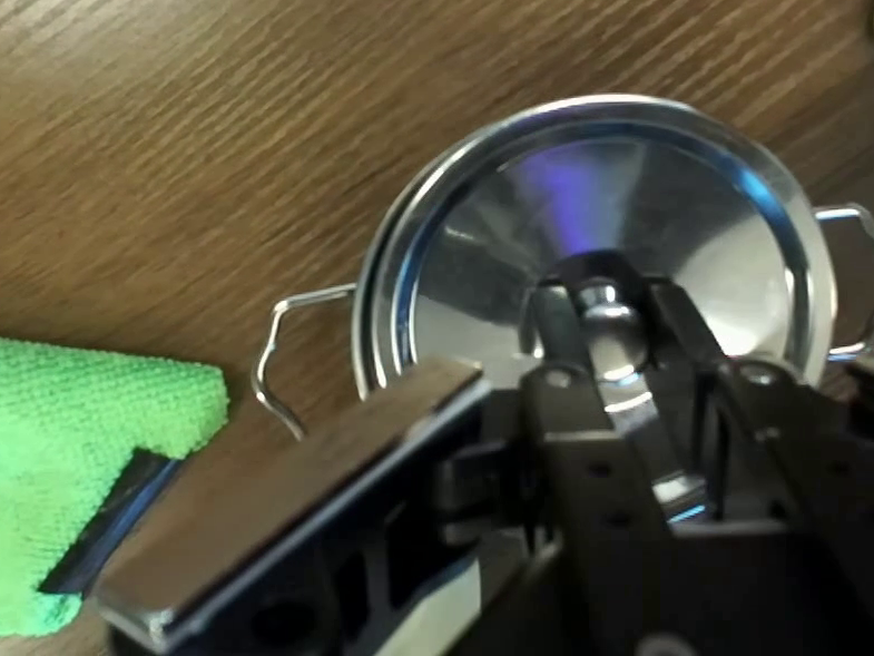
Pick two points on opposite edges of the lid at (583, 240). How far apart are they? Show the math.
Physical size ~ 9.9 cm
Endpoints: (373, 245), (821, 235)
Apparent size = sqrt((821 - 373)**2 + (245 - 235)**2) = 448 px
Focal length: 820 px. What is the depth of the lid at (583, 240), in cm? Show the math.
Distance = focal length * physical size / apparent size = 820 * 9.9 / 448 = 18.1 cm
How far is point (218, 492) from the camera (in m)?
0.23
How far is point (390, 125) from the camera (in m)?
0.20
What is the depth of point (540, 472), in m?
0.11
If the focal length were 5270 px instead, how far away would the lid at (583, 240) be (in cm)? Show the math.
Distance = focal length * physical size / apparent size = 5270 * 9.9 / 448 = 116.5 cm
